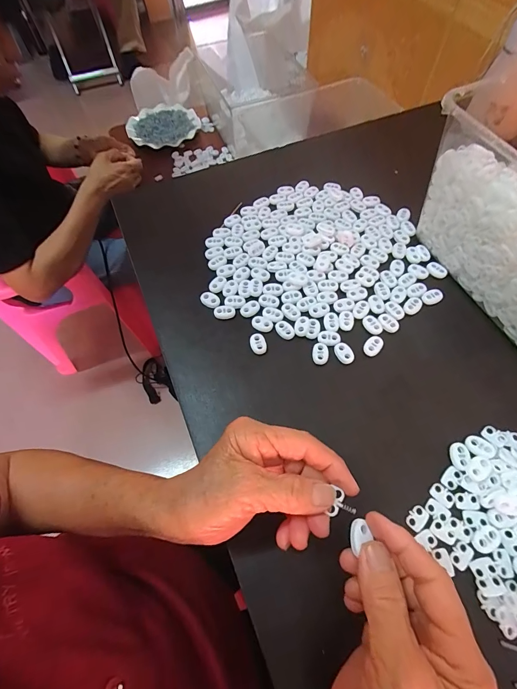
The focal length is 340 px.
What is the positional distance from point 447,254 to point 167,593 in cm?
43.4

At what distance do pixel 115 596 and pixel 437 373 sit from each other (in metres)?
0.334

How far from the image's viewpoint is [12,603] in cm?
21.1

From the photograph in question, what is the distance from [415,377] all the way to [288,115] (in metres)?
0.707

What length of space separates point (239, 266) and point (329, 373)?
0.522 ft

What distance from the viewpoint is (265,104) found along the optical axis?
69.9 centimetres

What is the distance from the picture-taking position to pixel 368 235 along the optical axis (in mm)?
402

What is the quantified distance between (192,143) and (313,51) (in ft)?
1.624

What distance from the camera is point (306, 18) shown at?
1.048 m

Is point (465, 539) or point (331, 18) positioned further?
point (331, 18)

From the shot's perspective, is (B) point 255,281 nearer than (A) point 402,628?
No

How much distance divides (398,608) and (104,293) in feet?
2.995

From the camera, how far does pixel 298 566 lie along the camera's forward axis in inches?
9.95

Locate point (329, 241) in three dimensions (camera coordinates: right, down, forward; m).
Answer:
(0.084, -0.122, 0.396)

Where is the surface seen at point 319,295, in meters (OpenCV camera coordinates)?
(0.066, -0.053, 0.362)

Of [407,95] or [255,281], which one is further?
[407,95]

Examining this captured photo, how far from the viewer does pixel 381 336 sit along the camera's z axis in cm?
33.9

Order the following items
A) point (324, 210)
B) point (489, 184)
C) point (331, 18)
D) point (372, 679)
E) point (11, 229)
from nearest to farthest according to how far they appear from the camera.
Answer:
point (372, 679) < point (489, 184) < point (324, 210) < point (11, 229) < point (331, 18)

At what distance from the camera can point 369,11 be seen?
1.008m

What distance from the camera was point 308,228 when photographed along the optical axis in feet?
1.329

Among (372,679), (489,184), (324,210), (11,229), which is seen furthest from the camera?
(11,229)

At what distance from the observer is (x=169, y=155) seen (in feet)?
2.769

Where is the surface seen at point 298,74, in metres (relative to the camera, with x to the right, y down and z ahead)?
(0.127, -0.863, 1.073)
